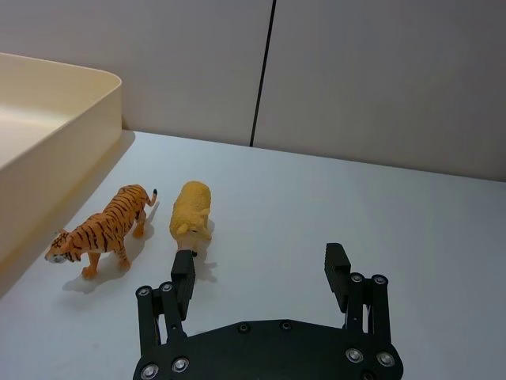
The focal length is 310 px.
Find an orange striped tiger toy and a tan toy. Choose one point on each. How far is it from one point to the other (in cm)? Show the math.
Orange striped tiger toy: pixel (100, 235), depth: about 21.6 cm
Tan toy: pixel (192, 205), depth: about 24.4 cm
Offset in the image plane: about 6.2 cm
Depth offset = 24.4 - 21.6 = 2.8 cm
Total distance = sqrt(offset in the image plane^2 + depth offset^2) = sqrt(6.2^2 + 2.8^2) = 6.8 cm
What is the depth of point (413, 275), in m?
0.30
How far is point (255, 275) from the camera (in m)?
0.27
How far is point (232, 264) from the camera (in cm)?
27.9
